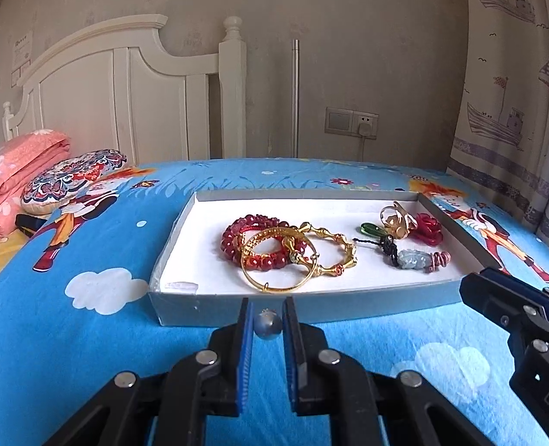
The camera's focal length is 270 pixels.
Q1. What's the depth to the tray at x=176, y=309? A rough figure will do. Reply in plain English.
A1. About 6 inches.

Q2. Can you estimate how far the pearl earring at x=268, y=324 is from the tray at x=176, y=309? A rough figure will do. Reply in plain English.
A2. Approximately 3 inches.

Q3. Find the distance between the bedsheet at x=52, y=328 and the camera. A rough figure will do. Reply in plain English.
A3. Maybe 6 inches.

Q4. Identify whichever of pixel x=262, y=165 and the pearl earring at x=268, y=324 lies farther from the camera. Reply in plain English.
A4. It's pixel x=262, y=165.

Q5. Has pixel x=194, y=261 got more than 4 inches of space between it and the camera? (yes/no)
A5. yes

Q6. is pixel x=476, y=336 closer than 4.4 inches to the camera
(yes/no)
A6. no

